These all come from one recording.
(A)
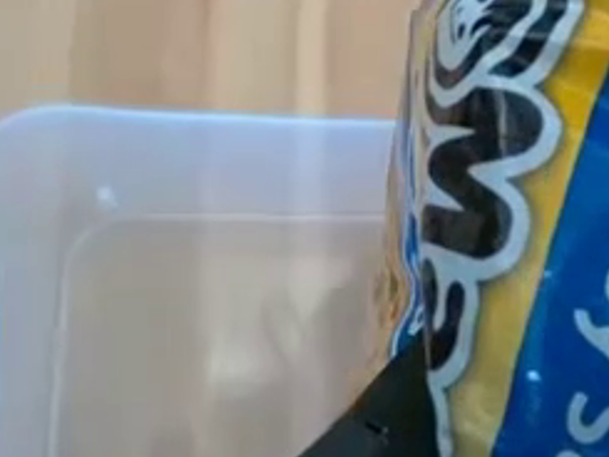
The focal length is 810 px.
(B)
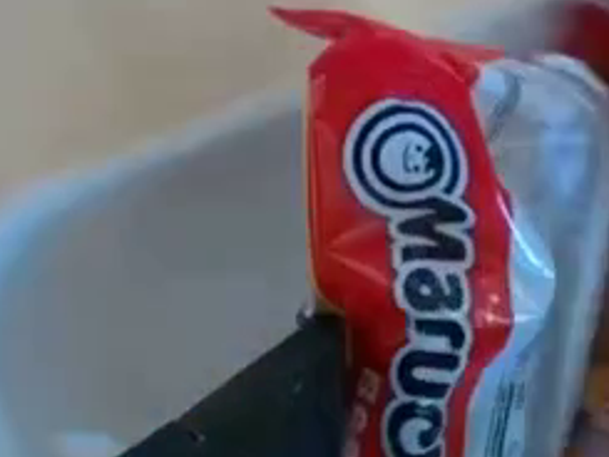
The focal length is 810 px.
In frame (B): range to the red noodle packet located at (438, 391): 10.1 cm
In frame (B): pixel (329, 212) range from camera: 10.1 cm
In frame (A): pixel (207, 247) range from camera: 29.4 cm
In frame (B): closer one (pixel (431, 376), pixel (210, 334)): pixel (431, 376)
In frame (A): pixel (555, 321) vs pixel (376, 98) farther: pixel (376, 98)
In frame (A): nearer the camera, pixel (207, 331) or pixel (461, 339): pixel (461, 339)
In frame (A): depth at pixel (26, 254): 29.0 cm
